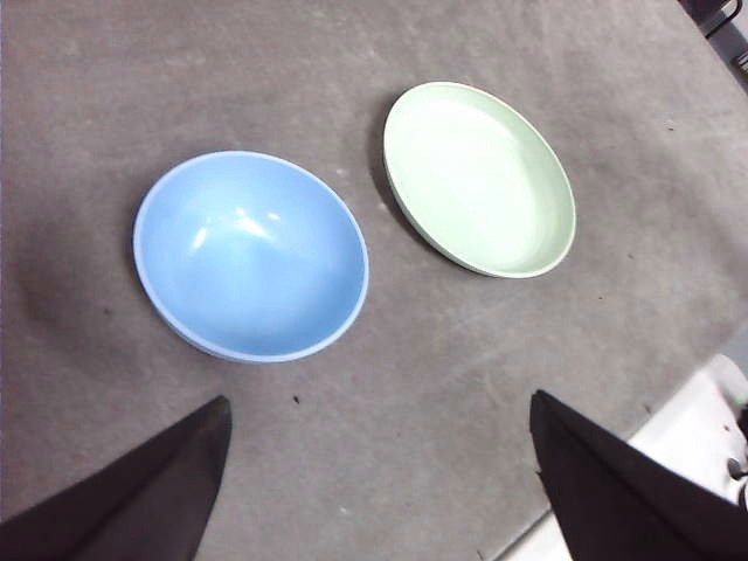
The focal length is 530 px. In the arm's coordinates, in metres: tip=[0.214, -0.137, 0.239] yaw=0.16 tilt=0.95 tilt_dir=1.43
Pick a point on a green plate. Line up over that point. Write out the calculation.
Green plate: pixel (479, 181)
Going straight down, the gripper lands at: (237, 520)
Error right in the picture ≈ 0.179 m
Error up in the picture ≈ 0.291 m
Picture right, in the arm's axes = (cos(yaw), sin(yaw)) = (cos(0.16), sin(0.16)) = (0.987, 0.159)
Picture up, in the arm's axes = (-sin(yaw), cos(yaw)) = (-0.159, 0.987)
Move = error right * picture right + error up * picture up = 0.179 * (0.987, 0.159) + 0.291 * (-0.159, 0.987) = (0.130, 0.316) m
Target = tip + move = (0.214, -0.137) + (0.130, 0.316) = (0.344, 0.179) m
Distance to move = sqrt(0.130^2 + 0.316^2) = 0.342 m
Lined up to begin with (within 0.02 m)? 0.342 >= 0.02, so no
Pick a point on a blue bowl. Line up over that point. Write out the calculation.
Blue bowl: pixel (253, 262)
Going straight down, the gripper lands at: (237, 520)
Error right in the picture ≈ -0.014 m, after correcting for the viewing angle (in raw pixels, the point is right of the landing spot)
Error up in the picture ≈ 0.152 m
Picture right, in the arm's axes = (cos(yaw), sin(yaw)) = (cos(0.16), sin(0.16)) = (0.987, 0.159)
Picture up, in the arm's axes = (-sin(yaw), cos(yaw)) = (-0.159, 0.987)
Move = error right * picture right + error up * picture up = -0.014 * (0.987, 0.159) + 0.152 * (-0.159, 0.987) = (-0.038, 0.148) m
Target = tip + move = (0.214, -0.137) + (-0.038, 0.148) = (0.176, 0.011) m
Distance to move = sqrt((-0.038)^2 + 0.148^2) = 0.153 m
Lined up to begin with (within 0.02 m)? 0.153 >= 0.02, so no
